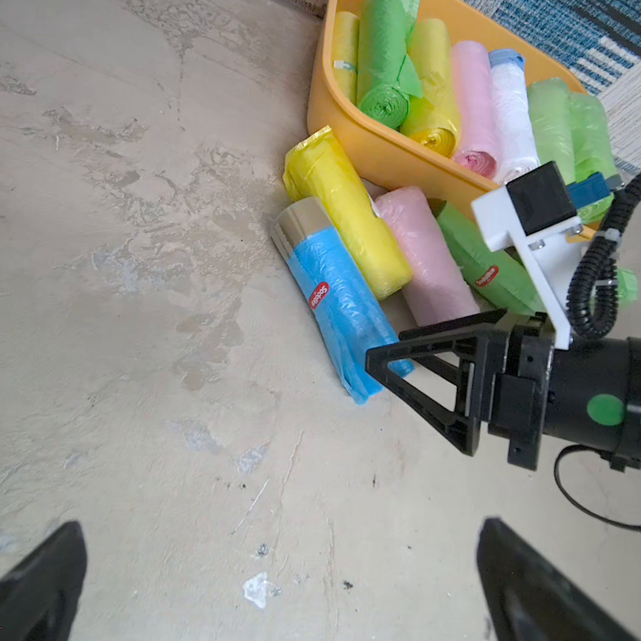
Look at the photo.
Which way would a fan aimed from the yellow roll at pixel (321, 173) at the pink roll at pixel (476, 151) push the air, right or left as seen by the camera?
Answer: right
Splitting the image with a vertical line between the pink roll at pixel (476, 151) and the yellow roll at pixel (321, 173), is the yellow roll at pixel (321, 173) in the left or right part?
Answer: left
